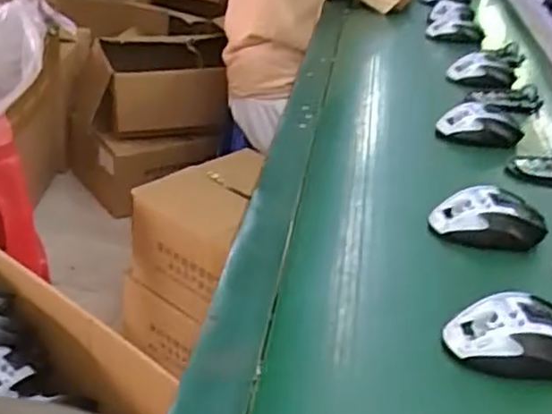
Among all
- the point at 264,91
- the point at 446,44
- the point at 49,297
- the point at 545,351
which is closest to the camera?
the point at 545,351

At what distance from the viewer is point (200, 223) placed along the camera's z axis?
4.331ft

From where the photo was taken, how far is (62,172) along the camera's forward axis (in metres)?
2.349

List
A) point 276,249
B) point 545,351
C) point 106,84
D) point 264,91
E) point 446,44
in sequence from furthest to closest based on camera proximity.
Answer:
point 106,84 → point 264,91 → point 446,44 → point 276,249 → point 545,351

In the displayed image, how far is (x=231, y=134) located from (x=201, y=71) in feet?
0.737

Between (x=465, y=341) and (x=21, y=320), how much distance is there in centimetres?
51.8

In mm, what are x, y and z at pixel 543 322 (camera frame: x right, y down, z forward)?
(212, 92, 573)

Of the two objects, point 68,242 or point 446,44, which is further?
point 68,242

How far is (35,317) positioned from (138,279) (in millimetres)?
640

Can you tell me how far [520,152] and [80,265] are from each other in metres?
1.277

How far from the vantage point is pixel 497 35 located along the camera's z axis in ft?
7.518

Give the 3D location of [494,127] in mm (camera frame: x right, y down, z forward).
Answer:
(298, -109, 978)

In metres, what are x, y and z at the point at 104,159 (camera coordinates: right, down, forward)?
(-0.483, -0.133, 1.911)

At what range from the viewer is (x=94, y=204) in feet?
6.910

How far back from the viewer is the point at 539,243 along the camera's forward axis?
29.35 inches

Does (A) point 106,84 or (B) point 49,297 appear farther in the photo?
(A) point 106,84

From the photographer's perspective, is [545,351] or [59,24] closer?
[545,351]

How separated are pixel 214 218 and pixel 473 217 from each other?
0.672 metres

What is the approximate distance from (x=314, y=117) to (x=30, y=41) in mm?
959

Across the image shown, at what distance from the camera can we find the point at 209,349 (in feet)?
1.729

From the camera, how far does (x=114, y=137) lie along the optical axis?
2070mm

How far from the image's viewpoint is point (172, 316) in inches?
55.36

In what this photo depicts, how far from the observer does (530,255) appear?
0.741 meters
